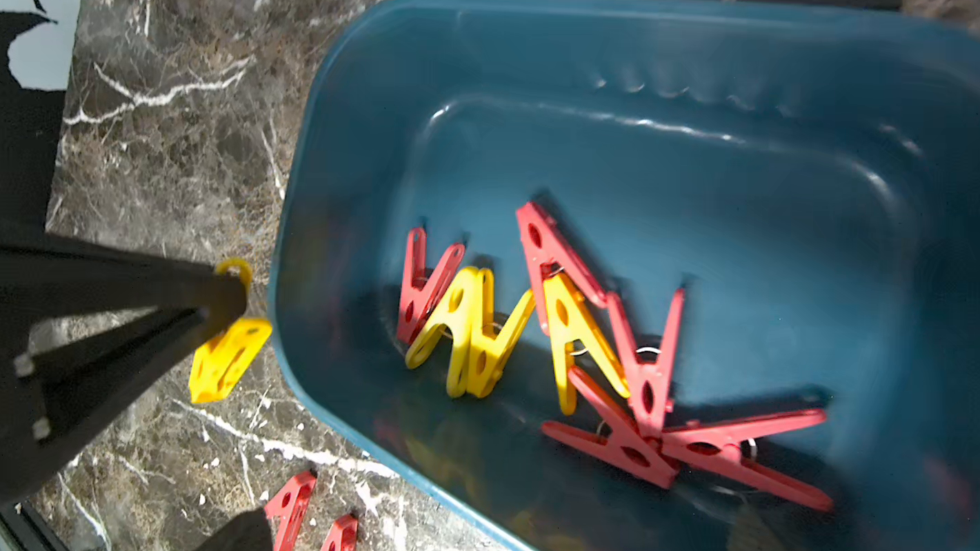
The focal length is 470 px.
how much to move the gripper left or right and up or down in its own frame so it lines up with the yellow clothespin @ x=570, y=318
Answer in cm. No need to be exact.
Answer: 3 centimeters to the right; 2 centimeters down
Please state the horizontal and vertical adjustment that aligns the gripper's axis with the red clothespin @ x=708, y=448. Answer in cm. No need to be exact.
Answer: 8 centimeters to the right; 5 centimeters down
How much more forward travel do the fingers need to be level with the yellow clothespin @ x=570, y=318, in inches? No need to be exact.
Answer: 4 inches
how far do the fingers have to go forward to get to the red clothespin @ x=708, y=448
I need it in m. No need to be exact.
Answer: 0.07 meters
